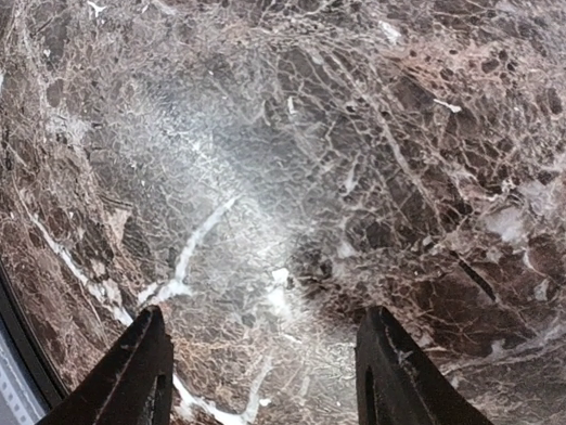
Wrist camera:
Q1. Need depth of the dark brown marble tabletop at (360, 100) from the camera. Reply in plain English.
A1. Close to 4.3 inches.

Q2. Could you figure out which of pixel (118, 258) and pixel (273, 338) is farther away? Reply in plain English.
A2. Pixel (118, 258), I'd say.

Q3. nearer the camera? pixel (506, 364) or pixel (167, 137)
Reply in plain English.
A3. Pixel (506, 364) is closer to the camera.

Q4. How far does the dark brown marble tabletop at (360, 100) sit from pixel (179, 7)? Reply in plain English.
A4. ~3.3 inches

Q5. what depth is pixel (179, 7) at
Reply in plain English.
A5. 5.2 inches.

